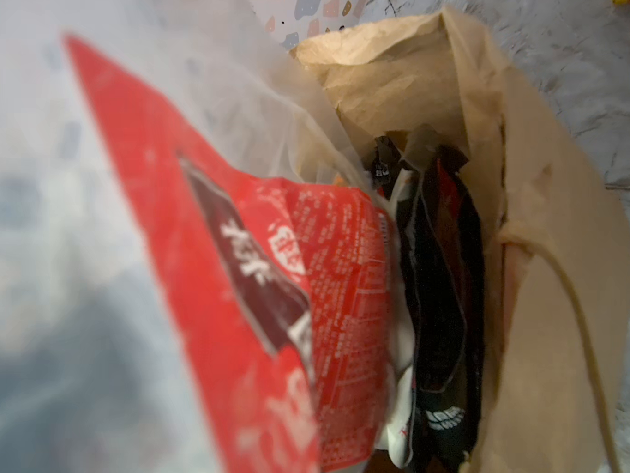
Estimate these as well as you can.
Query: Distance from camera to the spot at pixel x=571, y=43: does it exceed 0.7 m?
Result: no
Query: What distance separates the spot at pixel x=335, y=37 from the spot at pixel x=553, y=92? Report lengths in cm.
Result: 30.1 cm
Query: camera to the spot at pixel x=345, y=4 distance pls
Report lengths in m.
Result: 0.610 m
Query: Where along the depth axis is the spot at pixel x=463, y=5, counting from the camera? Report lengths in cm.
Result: 44.4 cm
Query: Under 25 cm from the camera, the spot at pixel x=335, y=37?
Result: yes
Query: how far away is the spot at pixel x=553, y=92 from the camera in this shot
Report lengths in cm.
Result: 35.4 cm
